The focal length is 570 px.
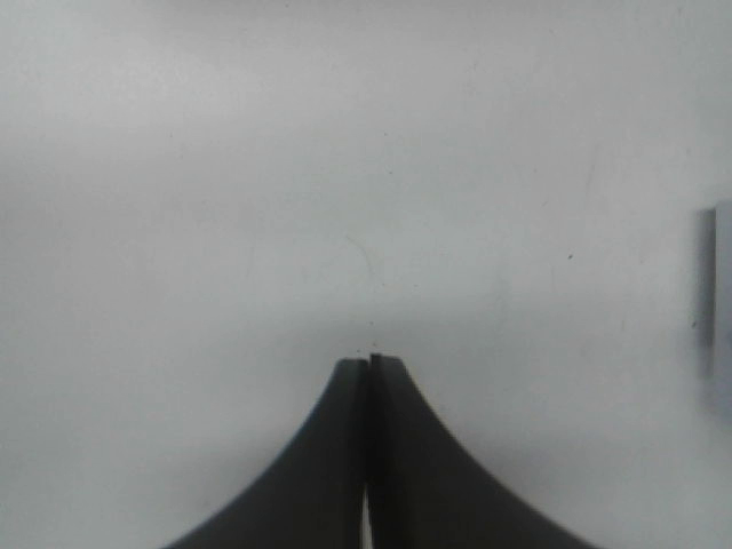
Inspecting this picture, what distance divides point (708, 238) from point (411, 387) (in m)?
0.219

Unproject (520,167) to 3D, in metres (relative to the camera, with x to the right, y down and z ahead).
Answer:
(0.067, -0.037, 0.248)

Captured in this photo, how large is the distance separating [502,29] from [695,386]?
7.24 inches

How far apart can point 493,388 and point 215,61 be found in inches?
7.17

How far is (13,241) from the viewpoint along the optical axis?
0.226m

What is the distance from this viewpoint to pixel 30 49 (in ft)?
0.728

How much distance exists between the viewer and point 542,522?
2.54 inches

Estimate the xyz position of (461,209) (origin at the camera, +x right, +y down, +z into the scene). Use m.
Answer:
(0.041, -0.018, 0.247)

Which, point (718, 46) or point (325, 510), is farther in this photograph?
point (718, 46)

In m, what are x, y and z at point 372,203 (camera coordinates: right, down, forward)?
(0.003, -0.021, 0.242)

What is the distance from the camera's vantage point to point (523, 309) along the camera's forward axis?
25.4cm

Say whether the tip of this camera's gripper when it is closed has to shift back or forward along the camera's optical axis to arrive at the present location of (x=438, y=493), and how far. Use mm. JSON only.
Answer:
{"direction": "back", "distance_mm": 50}

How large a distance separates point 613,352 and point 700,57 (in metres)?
0.136

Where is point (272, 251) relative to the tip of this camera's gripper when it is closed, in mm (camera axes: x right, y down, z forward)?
(-39, -32, 118)

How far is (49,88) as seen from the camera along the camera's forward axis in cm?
22.4

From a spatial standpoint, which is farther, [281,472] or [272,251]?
[272,251]

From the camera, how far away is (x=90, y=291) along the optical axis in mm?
231

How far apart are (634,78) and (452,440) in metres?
0.222

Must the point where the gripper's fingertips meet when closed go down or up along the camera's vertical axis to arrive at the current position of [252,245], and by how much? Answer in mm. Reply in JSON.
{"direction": "up", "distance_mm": 34}

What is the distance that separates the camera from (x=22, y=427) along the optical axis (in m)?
0.232

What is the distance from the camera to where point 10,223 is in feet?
0.741

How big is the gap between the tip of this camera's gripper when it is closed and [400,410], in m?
0.029

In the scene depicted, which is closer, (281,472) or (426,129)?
(281,472)

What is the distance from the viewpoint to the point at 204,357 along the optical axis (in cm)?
23.9

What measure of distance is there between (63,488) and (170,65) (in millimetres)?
177
